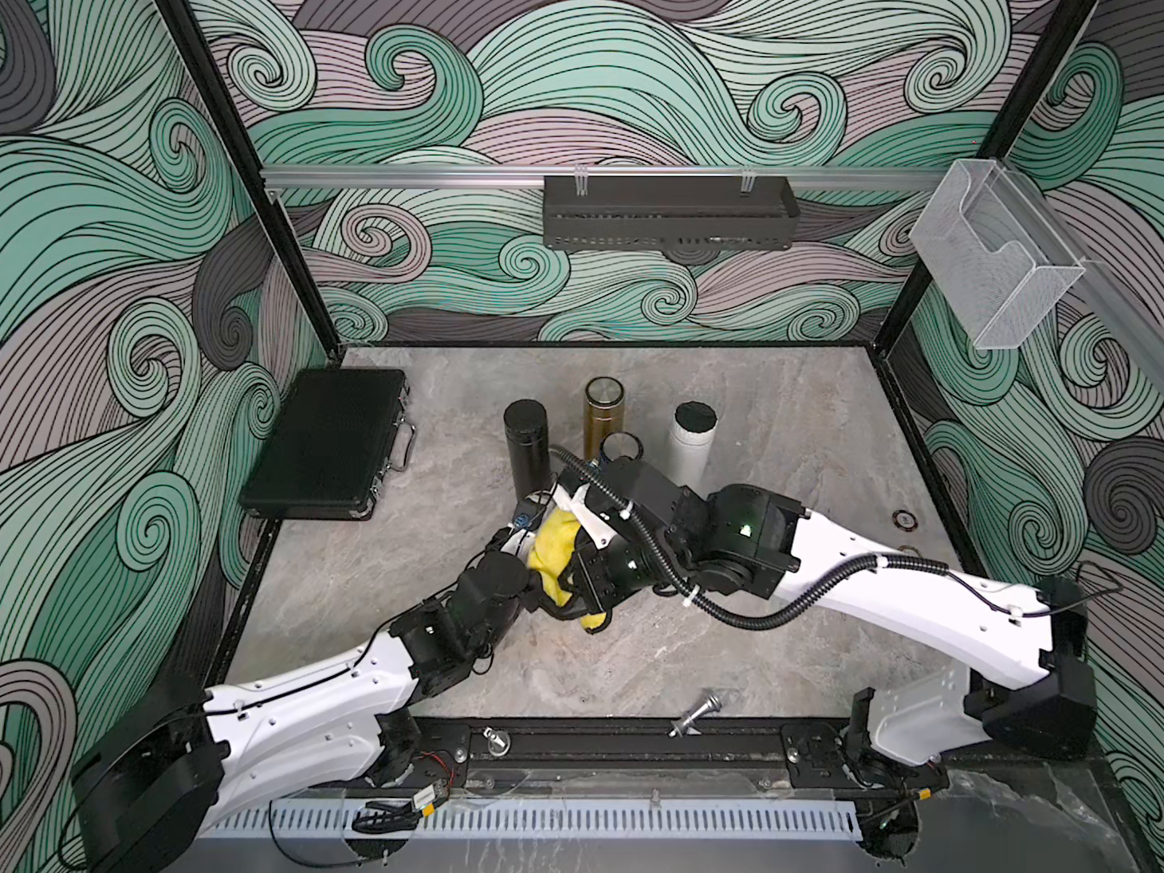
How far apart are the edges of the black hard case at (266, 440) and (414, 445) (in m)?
0.249
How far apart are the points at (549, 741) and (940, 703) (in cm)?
47.5
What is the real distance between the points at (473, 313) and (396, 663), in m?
0.807
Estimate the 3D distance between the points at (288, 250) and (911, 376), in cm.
124.2
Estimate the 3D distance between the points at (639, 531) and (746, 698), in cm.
48.1
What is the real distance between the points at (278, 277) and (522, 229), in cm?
46.3
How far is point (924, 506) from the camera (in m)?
0.992
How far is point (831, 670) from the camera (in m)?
0.822
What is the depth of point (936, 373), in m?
1.106
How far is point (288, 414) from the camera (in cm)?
104.6
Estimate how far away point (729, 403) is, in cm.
114.2
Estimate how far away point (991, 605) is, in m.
0.414
